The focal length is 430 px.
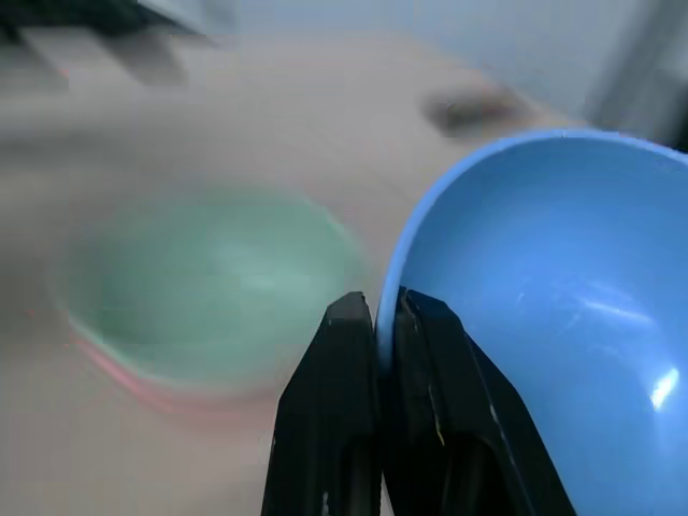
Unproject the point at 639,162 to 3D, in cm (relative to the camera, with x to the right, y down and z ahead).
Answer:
(8.5, -2.7, 11.8)

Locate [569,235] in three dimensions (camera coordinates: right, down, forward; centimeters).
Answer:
(7.3, -0.7, 13.4)

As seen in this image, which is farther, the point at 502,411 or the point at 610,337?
the point at 610,337

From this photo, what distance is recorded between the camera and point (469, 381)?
6.5cm

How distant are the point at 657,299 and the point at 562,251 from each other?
0.03m

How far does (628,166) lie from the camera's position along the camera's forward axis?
120mm

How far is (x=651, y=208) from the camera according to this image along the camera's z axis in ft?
0.41

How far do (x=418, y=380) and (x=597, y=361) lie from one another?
9.2 cm

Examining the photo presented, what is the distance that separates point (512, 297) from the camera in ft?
0.43

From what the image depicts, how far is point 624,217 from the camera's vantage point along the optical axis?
0.425 feet

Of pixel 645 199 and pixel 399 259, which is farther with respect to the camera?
pixel 645 199

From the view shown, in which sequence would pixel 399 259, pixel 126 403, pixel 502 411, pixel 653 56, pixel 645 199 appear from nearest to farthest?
pixel 502 411, pixel 399 259, pixel 645 199, pixel 126 403, pixel 653 56

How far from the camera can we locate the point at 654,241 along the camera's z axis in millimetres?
129

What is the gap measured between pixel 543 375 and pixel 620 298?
0.04 metres

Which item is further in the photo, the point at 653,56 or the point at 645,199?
the point at 653,56

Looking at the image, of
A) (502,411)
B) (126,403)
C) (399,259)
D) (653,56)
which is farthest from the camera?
(653,56)

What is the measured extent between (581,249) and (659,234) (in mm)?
22

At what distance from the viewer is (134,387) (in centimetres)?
22.2

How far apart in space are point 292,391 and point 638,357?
4.77 inches

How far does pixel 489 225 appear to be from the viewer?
0.12 metres

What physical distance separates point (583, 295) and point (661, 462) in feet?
0.17

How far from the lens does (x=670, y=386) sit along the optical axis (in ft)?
0.42

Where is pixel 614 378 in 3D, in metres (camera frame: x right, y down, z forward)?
(0.085, 0.037, 0.129)
